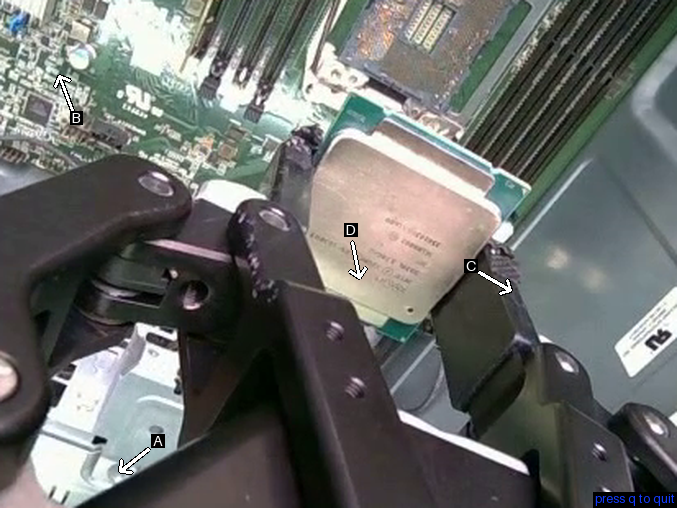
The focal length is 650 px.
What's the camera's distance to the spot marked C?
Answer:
That's 14 cm.
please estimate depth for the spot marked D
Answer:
15 cm from the camera.
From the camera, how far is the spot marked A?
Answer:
Close to 30 cm.
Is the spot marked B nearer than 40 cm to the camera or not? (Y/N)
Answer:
Y
